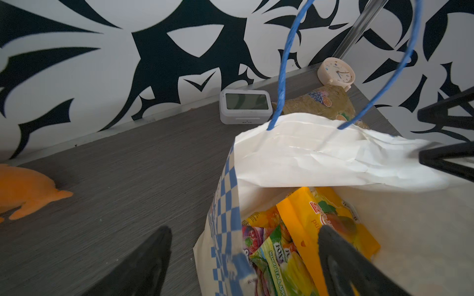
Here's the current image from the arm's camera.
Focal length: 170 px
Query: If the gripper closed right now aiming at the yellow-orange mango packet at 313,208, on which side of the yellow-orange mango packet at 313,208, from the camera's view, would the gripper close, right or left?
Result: left
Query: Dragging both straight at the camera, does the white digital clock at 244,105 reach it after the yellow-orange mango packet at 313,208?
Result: yes
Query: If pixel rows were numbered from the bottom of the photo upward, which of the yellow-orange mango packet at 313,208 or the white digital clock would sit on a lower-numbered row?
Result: the yellow-orange mango packet
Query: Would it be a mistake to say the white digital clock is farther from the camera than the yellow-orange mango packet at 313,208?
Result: no
